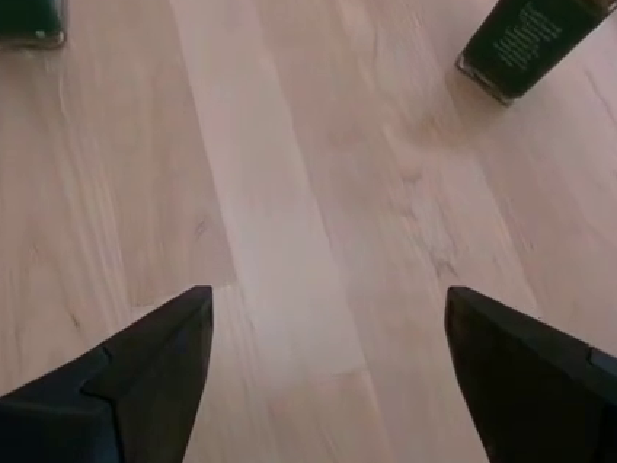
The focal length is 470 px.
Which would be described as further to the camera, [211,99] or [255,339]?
[211,99]

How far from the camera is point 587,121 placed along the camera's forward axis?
0.917ft

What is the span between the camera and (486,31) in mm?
247

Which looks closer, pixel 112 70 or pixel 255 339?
pixel 255 339

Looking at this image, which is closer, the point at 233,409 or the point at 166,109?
the point at 233,409

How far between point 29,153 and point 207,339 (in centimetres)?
16.6

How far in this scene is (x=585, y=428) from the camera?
6.6 cm

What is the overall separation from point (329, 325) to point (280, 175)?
2.99 inches

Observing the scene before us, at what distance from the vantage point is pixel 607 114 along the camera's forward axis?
28.5 centimetres

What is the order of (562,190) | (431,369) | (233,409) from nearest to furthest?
(233,409) < (431,369) < (562,190)

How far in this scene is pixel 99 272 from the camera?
202 mm

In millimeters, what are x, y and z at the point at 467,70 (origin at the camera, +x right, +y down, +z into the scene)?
(90, -92, 271)

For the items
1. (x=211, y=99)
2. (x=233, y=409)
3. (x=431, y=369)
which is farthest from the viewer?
(x=211, y=99)

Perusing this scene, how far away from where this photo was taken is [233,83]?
243 mm

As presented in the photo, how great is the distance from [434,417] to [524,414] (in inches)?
5.65

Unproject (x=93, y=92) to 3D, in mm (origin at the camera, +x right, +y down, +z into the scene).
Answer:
(-107, -69, 227)

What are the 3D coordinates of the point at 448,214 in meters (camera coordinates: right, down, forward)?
(0.071, -0.009, 0.244)

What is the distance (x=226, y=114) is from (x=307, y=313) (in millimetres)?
107

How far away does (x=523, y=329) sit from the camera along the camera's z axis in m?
0.084

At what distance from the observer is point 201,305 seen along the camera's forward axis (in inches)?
3.67

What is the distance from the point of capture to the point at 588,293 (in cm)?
24.5

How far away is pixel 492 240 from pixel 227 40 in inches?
6.87

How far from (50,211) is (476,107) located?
0.228m
